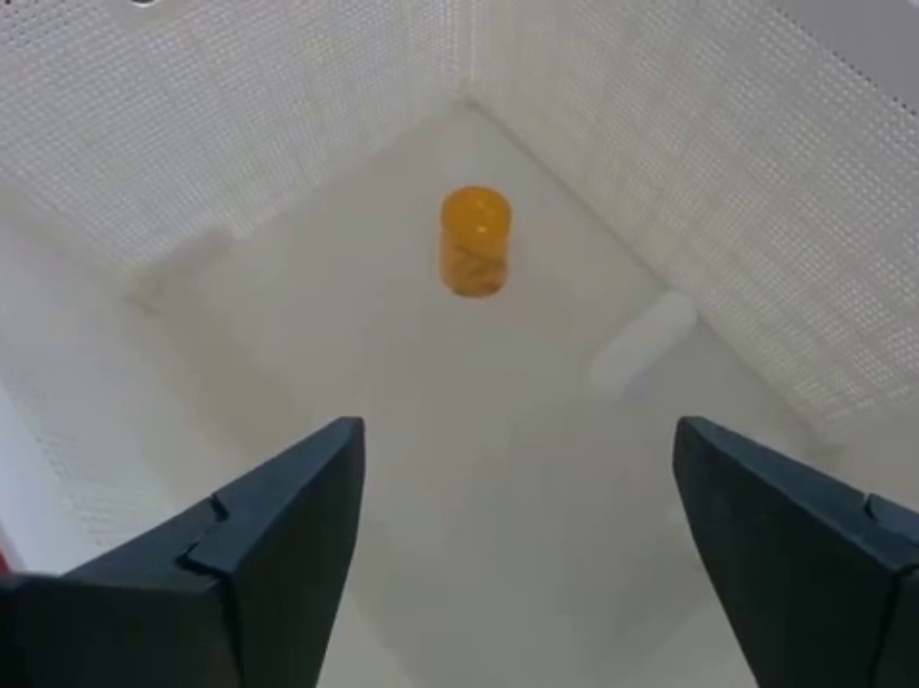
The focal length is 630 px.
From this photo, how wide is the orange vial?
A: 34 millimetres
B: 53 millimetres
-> A: 34 millimetres
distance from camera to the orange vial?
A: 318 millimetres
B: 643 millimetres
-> A: 318 millimetres
